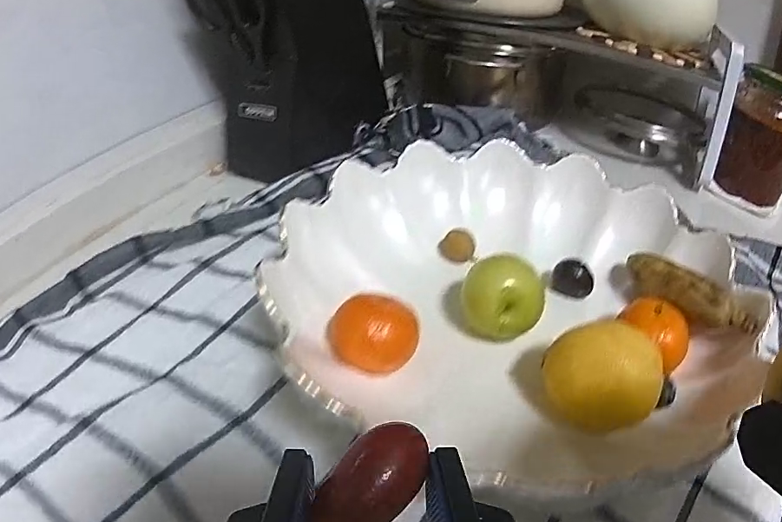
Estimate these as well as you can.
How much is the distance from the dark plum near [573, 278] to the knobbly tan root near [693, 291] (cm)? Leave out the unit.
8.1

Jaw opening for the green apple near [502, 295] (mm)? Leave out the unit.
49

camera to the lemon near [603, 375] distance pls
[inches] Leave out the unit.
9.1

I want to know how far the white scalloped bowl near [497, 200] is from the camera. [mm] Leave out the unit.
375

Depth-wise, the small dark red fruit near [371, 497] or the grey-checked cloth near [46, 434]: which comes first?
small dark red fruit

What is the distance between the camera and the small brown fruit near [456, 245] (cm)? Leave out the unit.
35.8

